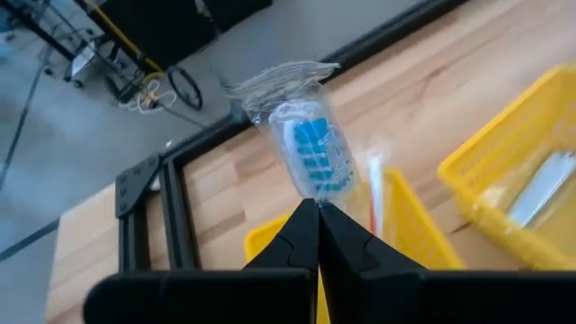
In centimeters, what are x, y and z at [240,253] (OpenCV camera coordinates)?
(-4.4, 7.9, 26.0)

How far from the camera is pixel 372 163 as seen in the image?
18.3 cm

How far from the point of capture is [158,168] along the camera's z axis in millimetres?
327

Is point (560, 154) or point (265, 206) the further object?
point (265, 206)

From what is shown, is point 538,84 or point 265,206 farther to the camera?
point 265,206

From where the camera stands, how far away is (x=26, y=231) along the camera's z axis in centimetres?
177.0

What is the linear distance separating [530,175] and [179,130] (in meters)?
1.777

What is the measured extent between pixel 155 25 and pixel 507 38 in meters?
2.108

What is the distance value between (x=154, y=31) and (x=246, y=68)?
661mm

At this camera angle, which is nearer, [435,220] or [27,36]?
[435,220]

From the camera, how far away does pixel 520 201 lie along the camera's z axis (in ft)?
0.642

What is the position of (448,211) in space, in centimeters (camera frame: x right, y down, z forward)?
(11.9, 3.5, 21.8)

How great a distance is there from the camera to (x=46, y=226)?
1.729m

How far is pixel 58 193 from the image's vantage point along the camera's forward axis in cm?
185.4

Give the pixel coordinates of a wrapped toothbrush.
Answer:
(310, 148)

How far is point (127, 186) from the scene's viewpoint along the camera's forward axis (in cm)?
32.4

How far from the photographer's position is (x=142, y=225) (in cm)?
30.5

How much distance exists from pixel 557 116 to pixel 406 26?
0.179m
